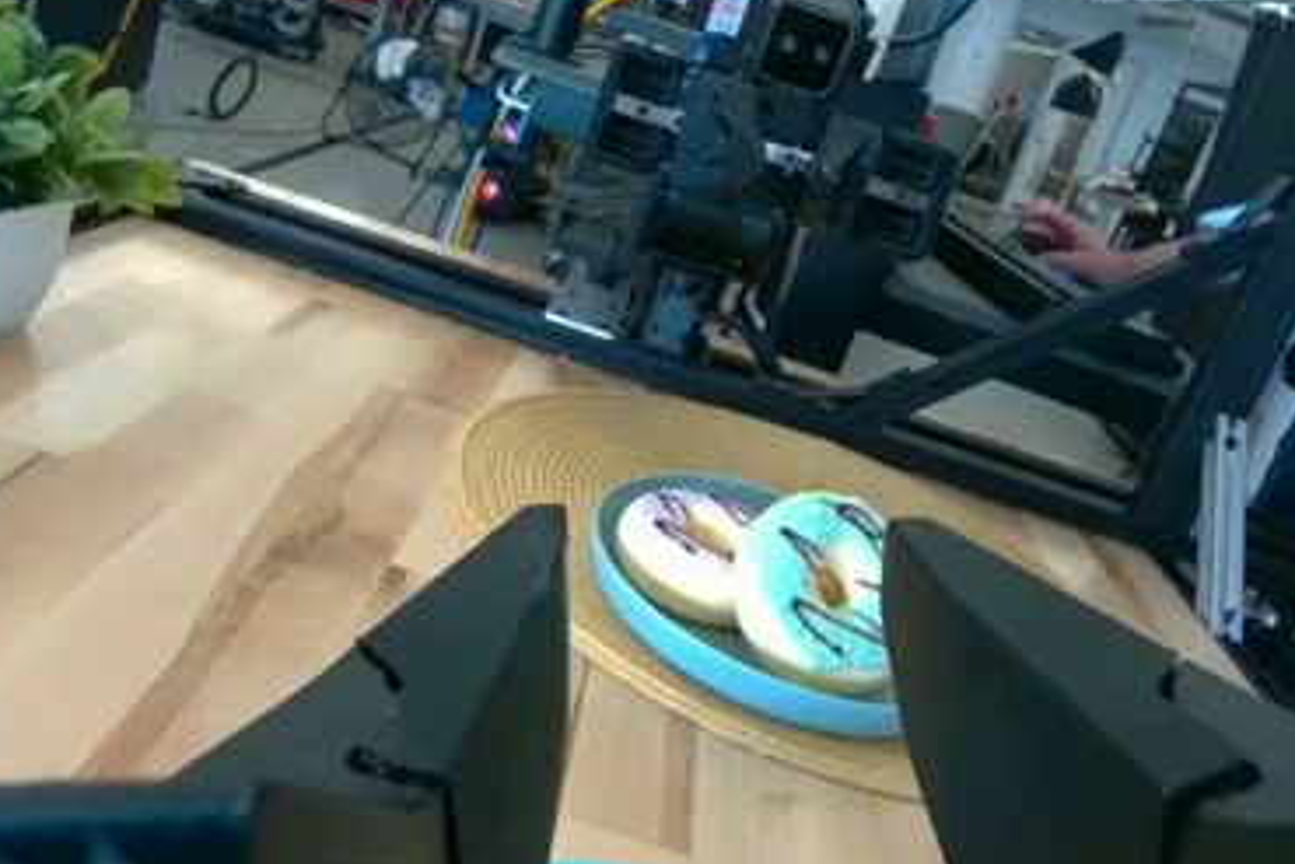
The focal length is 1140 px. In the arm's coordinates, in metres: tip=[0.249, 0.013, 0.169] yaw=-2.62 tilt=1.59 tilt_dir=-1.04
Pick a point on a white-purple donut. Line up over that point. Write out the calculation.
White-purple donut: pixel (680, 526)
Spot straight below the gripper: below the picture
Error right in the picture ≈ 0.050 m
Error up in the picture ≈ 0.304 m
Picture right, in the arm's axes = (cos(yaw), sin(yaw)) = (cos(-2.62), sin(-2.62)) = (-0.867, -0.498)
Picture up, in the arm's axes = (-sin(yaw), cos(yaw)) = (0.498, -0.867)
Move = error right × picture right + error up × picture up = 0.050 × (-0.867, -0.498) + 0.304 × (0.498, -0.867) = (0.108, -0.288) m
Goal = tip + move = (0.249, 0.013) + (0.108, -0.288) = (0.357, -0.275) m
Distance to move = √(0.108² + (-0.288)²) = 0.308 m
Lined up before the move (within 0.02 m)? 0.308 ≥ 0.02, so no
